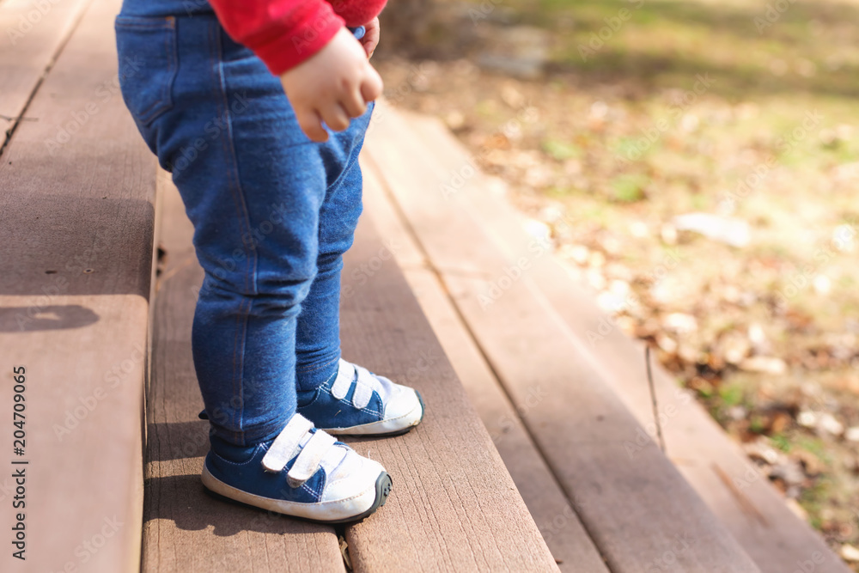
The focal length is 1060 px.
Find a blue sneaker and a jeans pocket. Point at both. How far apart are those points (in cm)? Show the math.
Blue sneaker: pixel (298, 476), depth ≈ 77.5 cm
Jeans pocket: pixel (147, 64), depth ≈ 68.6 cm
Gap across the image ≈ 29.5 cm
Depth gap = 77.5 - 68.6 = 8.9 cm
Straight-line distance = √(gap across the image² + depth gap²) = √(29.5² + 8.9²) = 30.8 cm
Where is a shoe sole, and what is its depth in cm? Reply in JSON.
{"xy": [278, 504], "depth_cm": 77.6}
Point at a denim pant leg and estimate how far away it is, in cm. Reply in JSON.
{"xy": [237, 207], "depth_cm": 69.7}
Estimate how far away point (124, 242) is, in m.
0.793
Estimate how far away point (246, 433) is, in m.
0.773
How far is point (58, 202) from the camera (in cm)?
83.9
